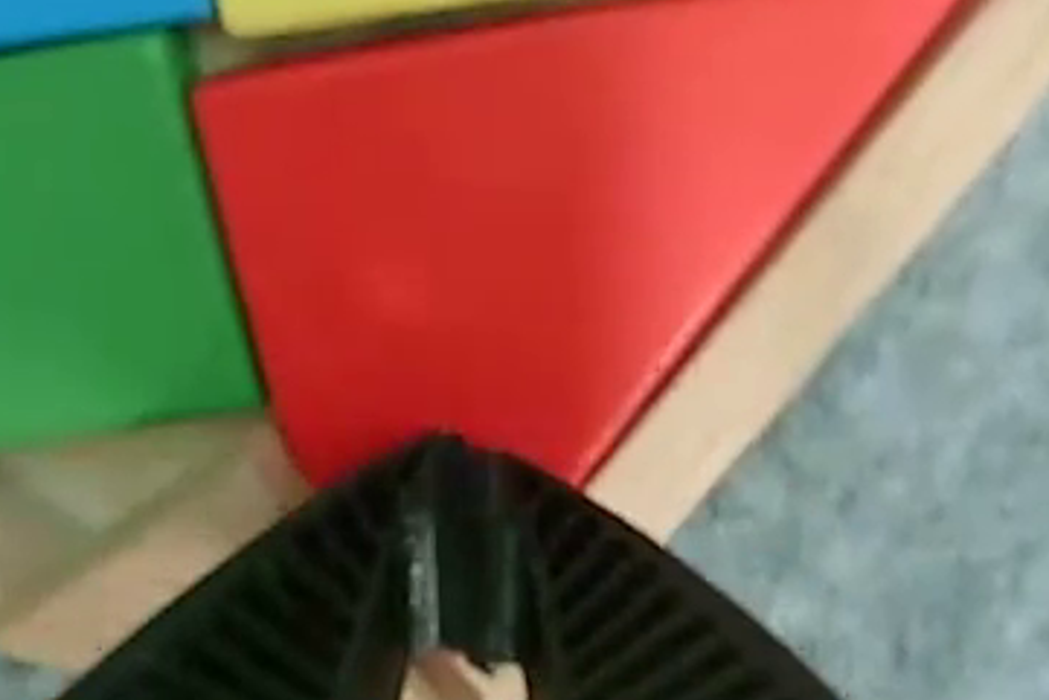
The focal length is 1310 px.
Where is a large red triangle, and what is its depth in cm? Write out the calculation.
Location: (492, 225)
Edge pixels: (586, 9), (657, 383)
Size in pixels = √((657 − 586)² + (383 − 9)²) = 381 px
True size ≈ 3.4 cm
Depth = focal length × true size ÷ size in pixels = 1310 × 3.4 ÷ 381 = 11.7 cm
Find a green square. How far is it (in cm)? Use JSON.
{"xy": [13, 219], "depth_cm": 11.5}
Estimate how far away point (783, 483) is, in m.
0.132
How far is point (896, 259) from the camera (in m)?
0.117
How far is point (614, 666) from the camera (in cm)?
9.5
